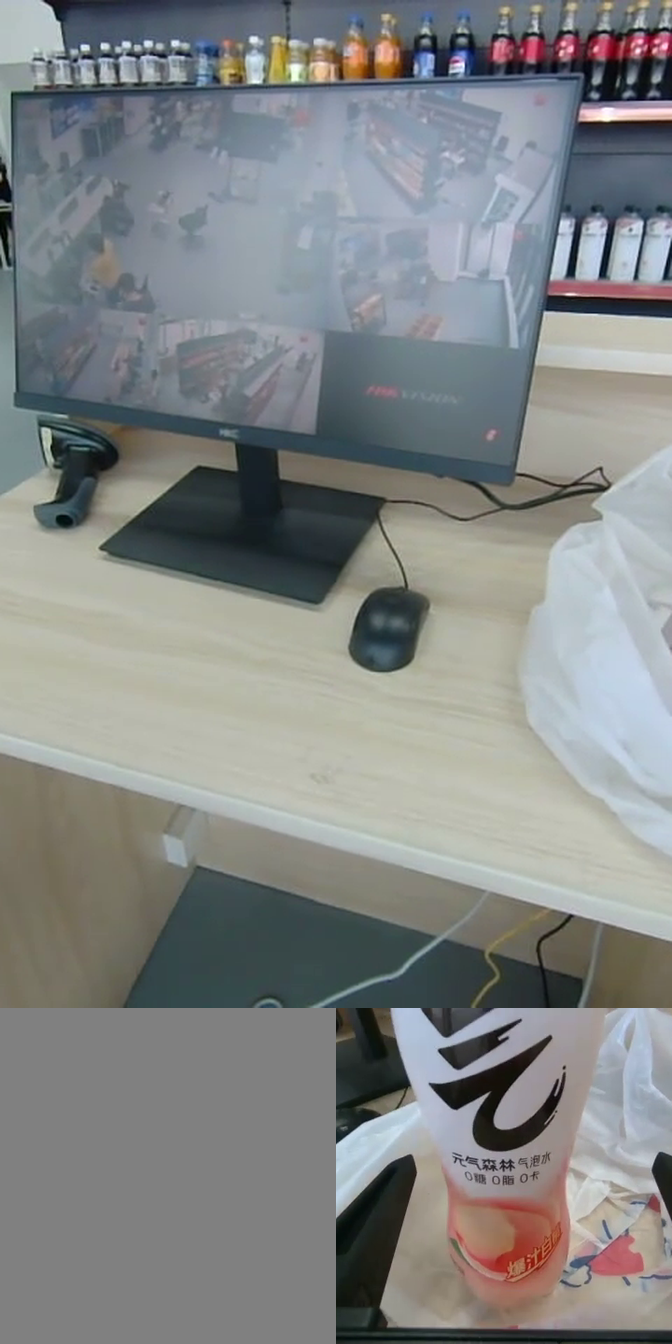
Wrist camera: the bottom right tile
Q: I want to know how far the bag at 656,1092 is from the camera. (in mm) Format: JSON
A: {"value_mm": 207}
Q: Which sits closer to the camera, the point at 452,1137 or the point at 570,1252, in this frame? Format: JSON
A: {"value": "point at 452,1137"}
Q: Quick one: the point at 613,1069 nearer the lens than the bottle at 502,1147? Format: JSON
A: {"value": false}
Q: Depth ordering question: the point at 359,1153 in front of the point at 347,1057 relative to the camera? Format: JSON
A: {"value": true}
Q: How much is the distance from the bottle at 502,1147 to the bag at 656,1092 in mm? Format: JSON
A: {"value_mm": 168}
